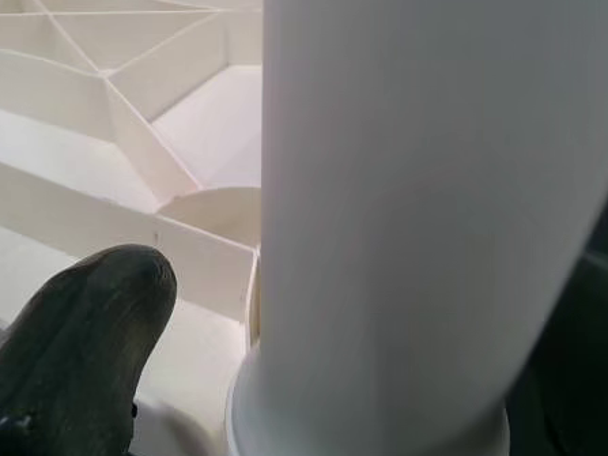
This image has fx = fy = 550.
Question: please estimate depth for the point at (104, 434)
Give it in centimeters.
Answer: around 6.6 centimeters

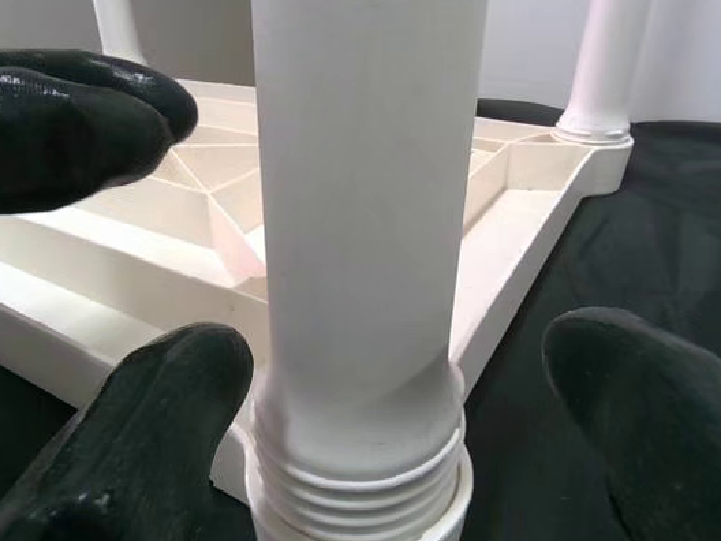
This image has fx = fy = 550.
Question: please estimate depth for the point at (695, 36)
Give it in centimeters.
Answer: around 40.2 centimeters

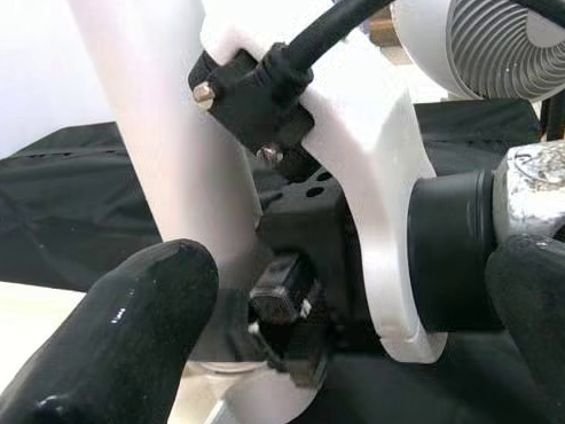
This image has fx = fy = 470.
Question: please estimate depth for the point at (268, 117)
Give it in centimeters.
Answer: around 10.4 centimeters

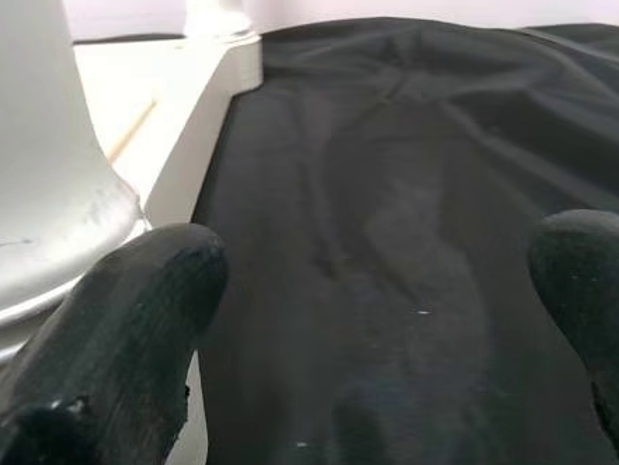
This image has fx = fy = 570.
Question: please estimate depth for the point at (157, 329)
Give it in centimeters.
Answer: around 7.5 centimeters

